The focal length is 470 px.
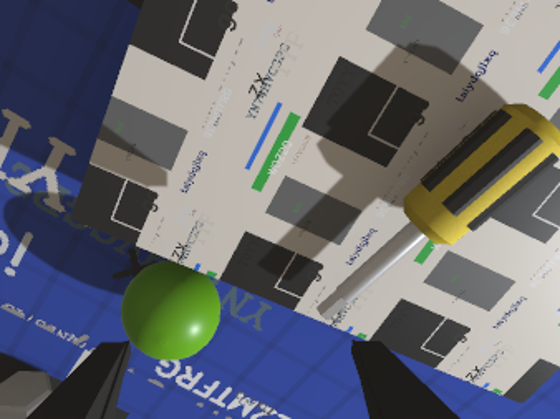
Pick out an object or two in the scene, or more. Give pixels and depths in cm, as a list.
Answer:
- book [360,100]: 14.5 cm
- screwdriver [463,191]: 13.6 cm
- ball [169,310]: 16.5 cm
- bolt [20,396]: 20.4 cm

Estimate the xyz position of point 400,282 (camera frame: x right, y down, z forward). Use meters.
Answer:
(0.043, 0.027, 0.173)

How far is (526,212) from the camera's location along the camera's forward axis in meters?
0.164

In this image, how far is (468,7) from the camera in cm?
13.6

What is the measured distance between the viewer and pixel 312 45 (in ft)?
0.450

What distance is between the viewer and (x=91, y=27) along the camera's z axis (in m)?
0.158

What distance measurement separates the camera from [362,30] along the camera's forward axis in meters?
0.137

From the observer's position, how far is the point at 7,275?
19.7 cm

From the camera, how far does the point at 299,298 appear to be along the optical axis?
0.571 ft

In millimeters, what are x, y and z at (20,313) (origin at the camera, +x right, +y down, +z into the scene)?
(-121, 49, 206)

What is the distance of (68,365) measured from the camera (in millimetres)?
220
